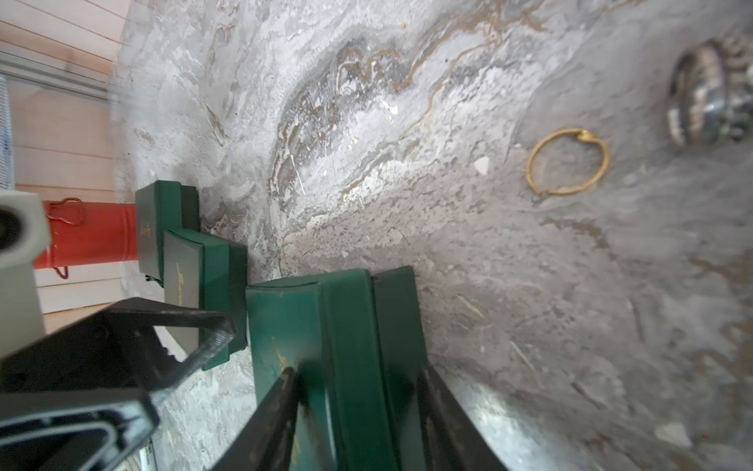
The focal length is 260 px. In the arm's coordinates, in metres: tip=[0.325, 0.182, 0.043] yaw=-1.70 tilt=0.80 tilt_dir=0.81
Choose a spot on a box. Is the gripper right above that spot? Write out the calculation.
Box: at (350, 326)
Going straight down, the gripper lands at: (363, 382)
Offset right in the picture ≈ 0.000 m
Offset up in the picture ≈ 0.021 m
Picture right, in the arm's axes = (cos(yaw), sin(yaw)) = (cos(-1.70), sin(-1.70)) = (-0.129, -0.992)
Picture up, in the arm's axes = (-sin(yaw), cos(yaw)) = (0.992, -0.129)
Move = offset right × picture right + offset up × picture up = 0.000 × (-0.129, -0.992) + 0.021 × (0.992, -0.129) = (0.021, -0.003) m
New position = tip + move = (0.325, 0.182) + (0.021, -0.003) = (0.346, 0.179) m
Distance to move = √(0.021² + (-0.003)²) = 0.021 m
Lined up (within 0.02 m)? 0.021 ≥ 0.02, so no
